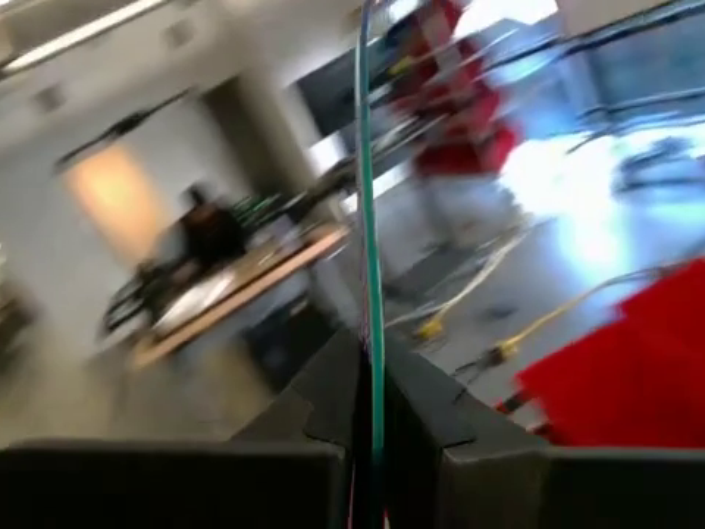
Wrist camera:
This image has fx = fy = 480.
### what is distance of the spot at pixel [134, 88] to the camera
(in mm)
3638 mm

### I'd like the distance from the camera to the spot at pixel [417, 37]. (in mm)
3299 mm

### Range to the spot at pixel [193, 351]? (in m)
2.787 m

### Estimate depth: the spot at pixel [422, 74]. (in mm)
3375 mm

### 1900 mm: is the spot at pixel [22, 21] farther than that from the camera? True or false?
true

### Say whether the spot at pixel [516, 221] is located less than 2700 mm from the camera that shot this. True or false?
false

